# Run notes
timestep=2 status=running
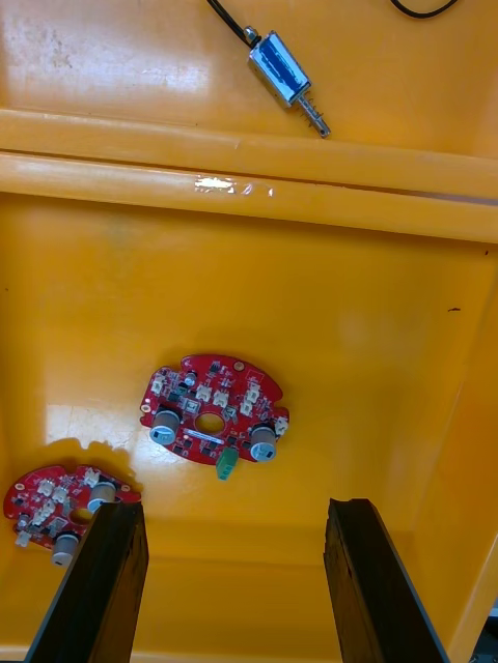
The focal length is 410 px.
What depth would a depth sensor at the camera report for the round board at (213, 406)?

I'd say 0.254 m.

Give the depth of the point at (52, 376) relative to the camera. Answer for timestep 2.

The depth is 0.256 m.

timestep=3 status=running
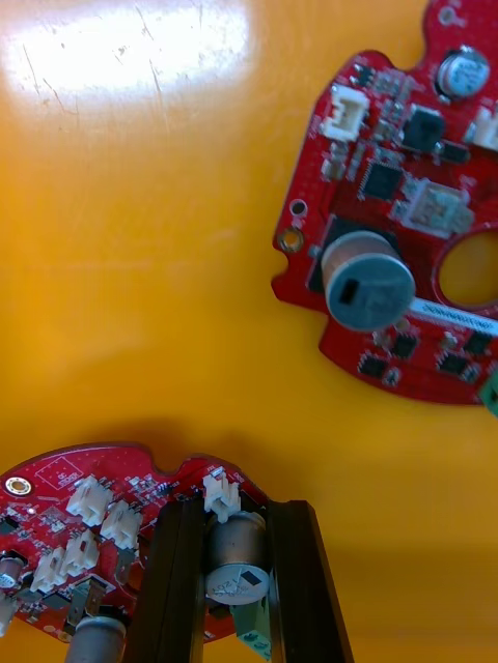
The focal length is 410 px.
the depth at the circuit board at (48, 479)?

That's 0.100 m.

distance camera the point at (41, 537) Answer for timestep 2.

Approximately 0.290 m.

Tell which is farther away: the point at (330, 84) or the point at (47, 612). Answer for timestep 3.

The point at (47, 612).

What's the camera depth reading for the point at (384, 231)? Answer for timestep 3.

The camera is 0.084 m from the point at (384, 231).

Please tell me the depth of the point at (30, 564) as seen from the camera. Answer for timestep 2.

0.300 m or so.

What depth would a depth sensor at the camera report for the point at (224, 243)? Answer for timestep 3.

The point at (224, 243) sits about 0.094 m away.

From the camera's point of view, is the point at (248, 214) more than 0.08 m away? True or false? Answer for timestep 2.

true

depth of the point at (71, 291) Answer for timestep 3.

Estimated at 0.100 m.

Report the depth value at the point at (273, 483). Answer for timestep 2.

0.289 m from the camera.

